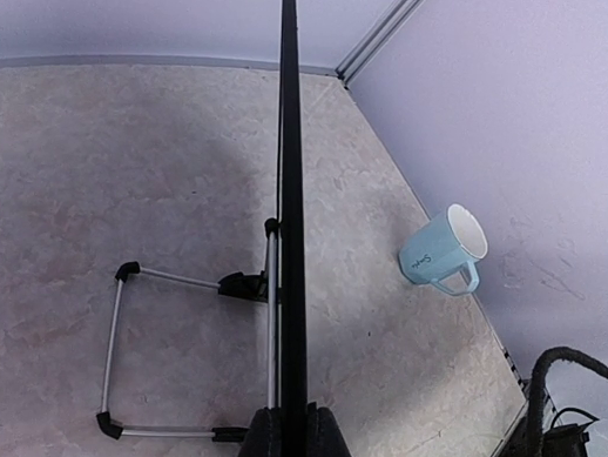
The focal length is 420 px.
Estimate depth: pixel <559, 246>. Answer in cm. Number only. 61.9
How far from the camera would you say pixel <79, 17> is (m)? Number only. 0.422
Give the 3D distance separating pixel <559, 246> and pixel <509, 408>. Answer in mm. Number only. 282
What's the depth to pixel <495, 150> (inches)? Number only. 26.4
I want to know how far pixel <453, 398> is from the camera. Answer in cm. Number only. 51.7
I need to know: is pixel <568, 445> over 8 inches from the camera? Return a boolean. True
